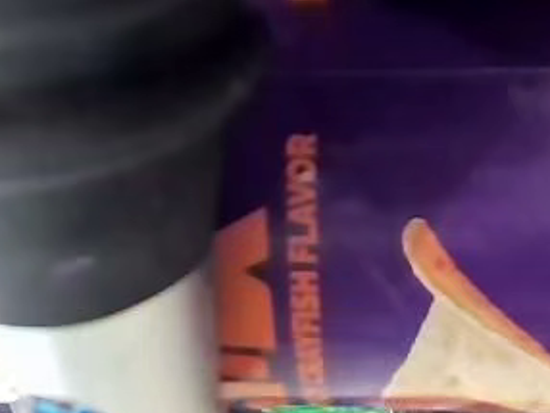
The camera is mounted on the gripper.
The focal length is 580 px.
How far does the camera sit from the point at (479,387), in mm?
85 mm

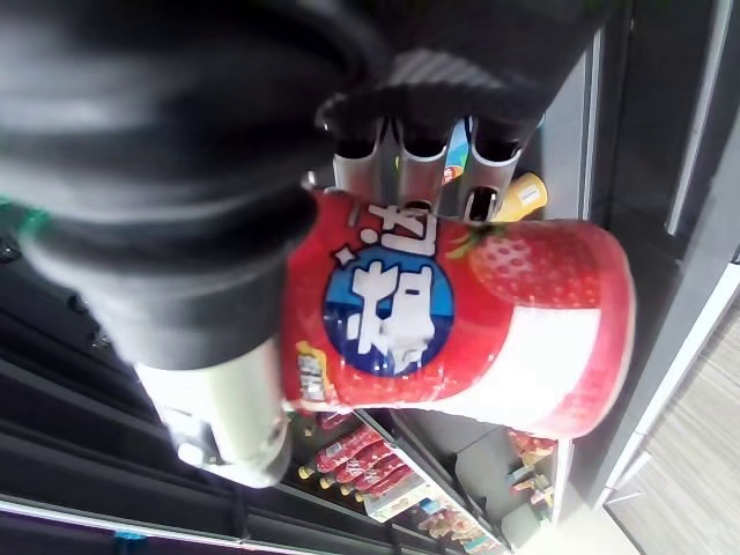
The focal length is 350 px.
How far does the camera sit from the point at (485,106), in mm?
73 mm

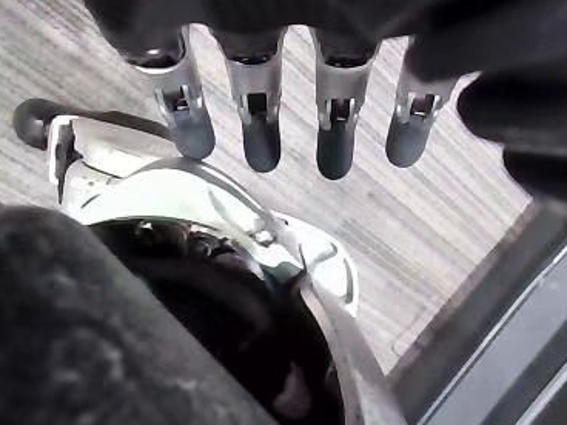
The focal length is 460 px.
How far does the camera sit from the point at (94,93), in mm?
591 mm

